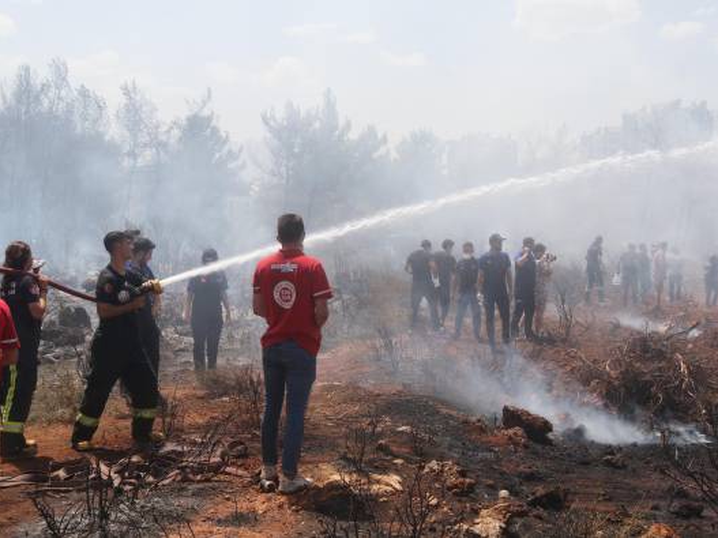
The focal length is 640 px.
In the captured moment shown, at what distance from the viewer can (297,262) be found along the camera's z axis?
4.21 m

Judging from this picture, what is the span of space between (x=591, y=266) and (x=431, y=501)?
1444 centimetres

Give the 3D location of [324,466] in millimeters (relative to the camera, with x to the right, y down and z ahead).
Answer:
(-247, 1435, 4687)

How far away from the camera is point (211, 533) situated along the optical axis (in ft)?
12.2

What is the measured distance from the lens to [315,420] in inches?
252

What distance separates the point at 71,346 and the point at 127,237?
7516 millimetres

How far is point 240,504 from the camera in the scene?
414 centimetres

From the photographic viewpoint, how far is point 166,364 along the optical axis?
1111 cm

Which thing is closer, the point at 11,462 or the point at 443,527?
the point at 443,527

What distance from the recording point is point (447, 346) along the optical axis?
430 inches

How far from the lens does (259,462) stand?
4933 mm

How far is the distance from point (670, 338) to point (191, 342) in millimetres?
8769

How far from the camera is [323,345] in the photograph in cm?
1233

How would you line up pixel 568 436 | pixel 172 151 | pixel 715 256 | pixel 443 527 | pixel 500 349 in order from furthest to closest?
1. pixel 172 151
2. pixel 715 256
3. pixel 500 349
4. pixel 568 436
5. pixel 443 527

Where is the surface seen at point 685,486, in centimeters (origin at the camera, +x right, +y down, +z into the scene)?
(222, 148, 435)

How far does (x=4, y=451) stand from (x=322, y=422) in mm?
2697

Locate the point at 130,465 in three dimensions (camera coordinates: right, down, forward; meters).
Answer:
(-1.58, 1.35, 4.46)

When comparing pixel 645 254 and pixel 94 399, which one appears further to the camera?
pixel 645 254

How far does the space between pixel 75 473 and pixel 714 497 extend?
4297 millimetres

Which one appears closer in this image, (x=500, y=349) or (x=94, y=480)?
(x=94, y=480)

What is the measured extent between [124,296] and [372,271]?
14.0 m

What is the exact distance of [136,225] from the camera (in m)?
28.8

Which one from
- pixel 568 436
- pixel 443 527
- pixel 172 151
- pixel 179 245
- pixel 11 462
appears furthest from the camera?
pixel 172 151
